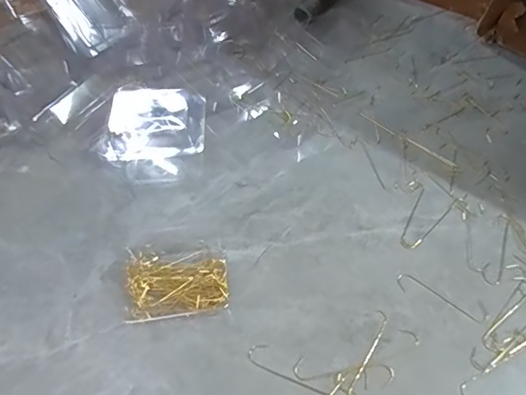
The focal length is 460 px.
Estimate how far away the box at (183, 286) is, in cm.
33.4
